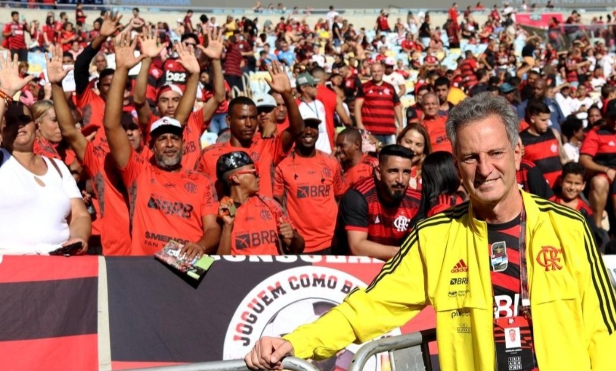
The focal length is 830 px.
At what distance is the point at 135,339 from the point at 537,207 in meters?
3.07

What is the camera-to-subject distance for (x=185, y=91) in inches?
293

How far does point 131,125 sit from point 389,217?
2597mm

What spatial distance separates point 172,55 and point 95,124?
1121 centimetres

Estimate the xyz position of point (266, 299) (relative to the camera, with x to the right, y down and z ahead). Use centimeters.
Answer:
(-27, 74, 535)

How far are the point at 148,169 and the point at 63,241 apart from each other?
0.83 m

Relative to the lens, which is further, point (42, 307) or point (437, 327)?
point (42, 307)

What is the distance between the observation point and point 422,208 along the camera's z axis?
6.07 m

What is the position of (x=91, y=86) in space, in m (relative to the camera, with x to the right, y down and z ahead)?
(-2.39, -1.09, 9.12)

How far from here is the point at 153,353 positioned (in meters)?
5.12

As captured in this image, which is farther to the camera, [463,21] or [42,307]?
[463,21]

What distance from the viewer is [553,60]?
26.1 metres

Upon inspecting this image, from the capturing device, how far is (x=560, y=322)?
2.73 m

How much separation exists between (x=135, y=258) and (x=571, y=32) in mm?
26003

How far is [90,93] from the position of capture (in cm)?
745

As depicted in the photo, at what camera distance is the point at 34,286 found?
503 centimetres

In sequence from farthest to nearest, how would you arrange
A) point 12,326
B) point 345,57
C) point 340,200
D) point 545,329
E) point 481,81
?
point 345,57 → point 481,81 → point 340,200 → point 12,326 → point 545,329

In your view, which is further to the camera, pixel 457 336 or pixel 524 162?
pixel 524 162

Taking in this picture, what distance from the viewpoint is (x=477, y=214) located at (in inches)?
116

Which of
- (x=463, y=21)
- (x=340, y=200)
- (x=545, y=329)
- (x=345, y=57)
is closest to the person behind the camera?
(x=545, y=329)

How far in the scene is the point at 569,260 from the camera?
2736mm

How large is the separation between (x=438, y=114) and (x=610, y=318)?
7.96m

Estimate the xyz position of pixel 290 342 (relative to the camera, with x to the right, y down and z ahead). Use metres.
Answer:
(-0.06, 0.54, 2.83)
